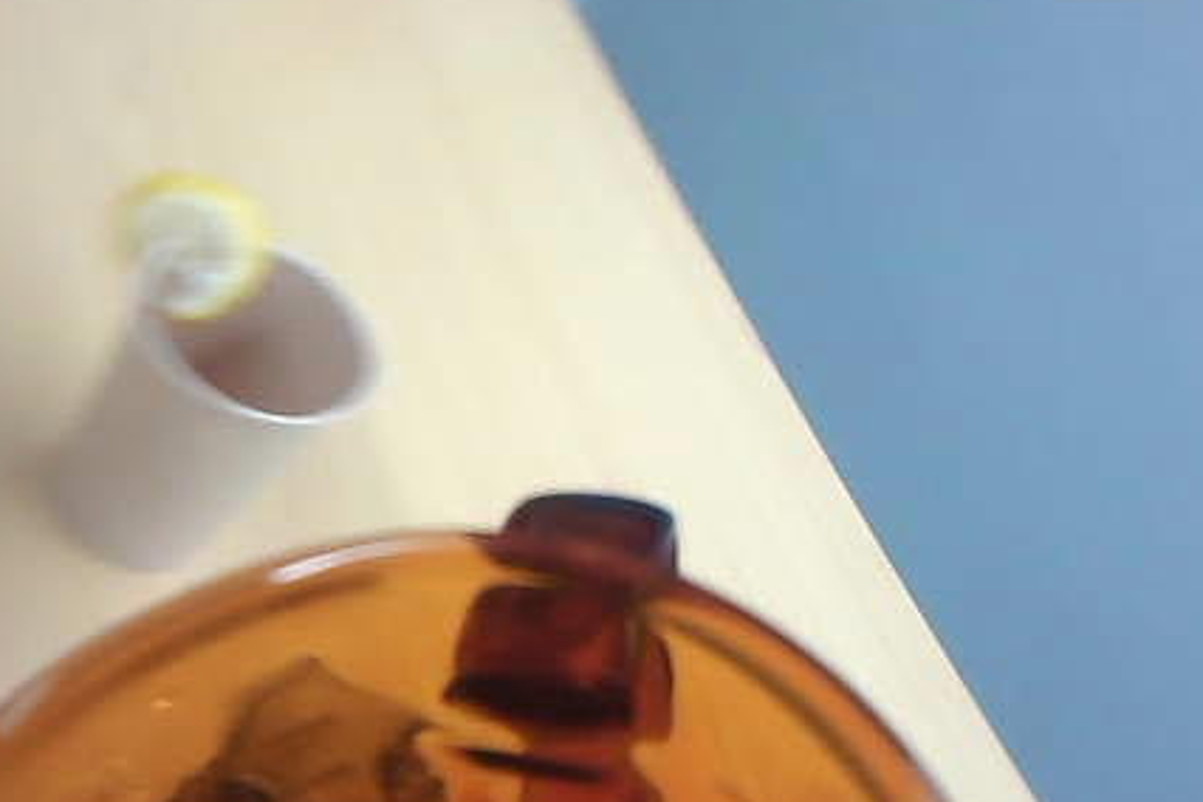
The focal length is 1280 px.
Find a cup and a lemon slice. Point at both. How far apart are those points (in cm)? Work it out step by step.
Cup: pixel (201, 408), depth ~ 34.9 cm
Lemon slice: pixel (196, 230), depth ~ 37.9 cm
Offset in the image plane ~ 5.3 cm
Depth offset = 37.9 - 34.9 = 3.0 cm
Straight-line distance = sqrt(offset in the image plane**2 + depth offset**2) = sqrt(5.3**2 + 3.0**2) = 6.1 cm
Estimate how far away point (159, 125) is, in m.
0.562
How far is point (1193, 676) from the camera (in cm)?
161.1
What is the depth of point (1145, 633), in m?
1.654
